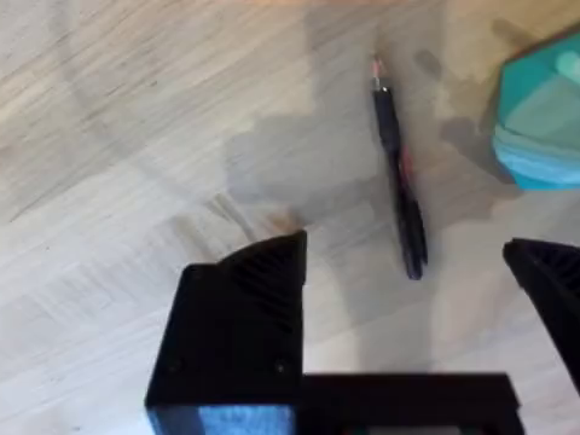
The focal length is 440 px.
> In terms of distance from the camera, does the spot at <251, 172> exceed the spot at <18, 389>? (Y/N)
N
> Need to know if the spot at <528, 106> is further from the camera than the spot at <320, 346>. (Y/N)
N
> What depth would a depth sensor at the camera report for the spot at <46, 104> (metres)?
0.255 metres
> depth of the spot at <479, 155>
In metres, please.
0.264 metres
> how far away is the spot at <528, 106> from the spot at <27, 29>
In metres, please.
0.266 metres
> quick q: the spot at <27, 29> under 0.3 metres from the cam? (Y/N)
Y
